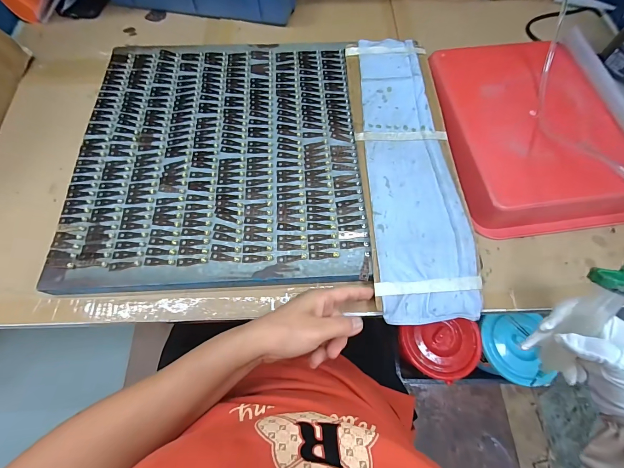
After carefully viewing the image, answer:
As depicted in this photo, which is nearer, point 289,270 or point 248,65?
point 289,270

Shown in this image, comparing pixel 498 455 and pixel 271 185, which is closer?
pixel 271 185

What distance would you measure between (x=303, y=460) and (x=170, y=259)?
24.3 cm

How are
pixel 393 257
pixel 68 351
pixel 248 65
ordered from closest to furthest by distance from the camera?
pixel 393 257 < pixel 248 65 < pixel 68 351

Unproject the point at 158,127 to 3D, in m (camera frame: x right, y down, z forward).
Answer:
(-0.218, -0.152, 0.410)

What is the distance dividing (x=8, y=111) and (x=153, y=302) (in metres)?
0.404

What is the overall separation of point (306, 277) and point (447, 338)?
2.226ft

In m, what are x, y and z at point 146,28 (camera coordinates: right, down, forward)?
(-0.308, -0.384, 0.540)

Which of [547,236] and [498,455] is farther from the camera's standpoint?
[498,455]

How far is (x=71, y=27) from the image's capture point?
1.760ft

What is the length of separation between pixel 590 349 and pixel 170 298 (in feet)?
1.416

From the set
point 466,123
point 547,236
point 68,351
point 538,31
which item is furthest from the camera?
point 68,351

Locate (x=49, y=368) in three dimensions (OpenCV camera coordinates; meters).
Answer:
(-1.165, 0.600, 1.285)

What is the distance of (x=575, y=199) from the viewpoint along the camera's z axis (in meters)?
0.337

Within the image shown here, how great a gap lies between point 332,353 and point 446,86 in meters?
0.412

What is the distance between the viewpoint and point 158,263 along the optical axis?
33.0 centimetres

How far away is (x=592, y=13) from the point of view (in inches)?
22.65

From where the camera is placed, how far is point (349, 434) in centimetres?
21.4

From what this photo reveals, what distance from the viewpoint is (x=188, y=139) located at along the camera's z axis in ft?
1.328

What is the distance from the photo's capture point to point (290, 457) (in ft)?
0.631

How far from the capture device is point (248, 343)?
24.9cm

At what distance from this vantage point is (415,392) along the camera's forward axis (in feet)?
3.126

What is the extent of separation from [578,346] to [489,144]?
10.08 inches
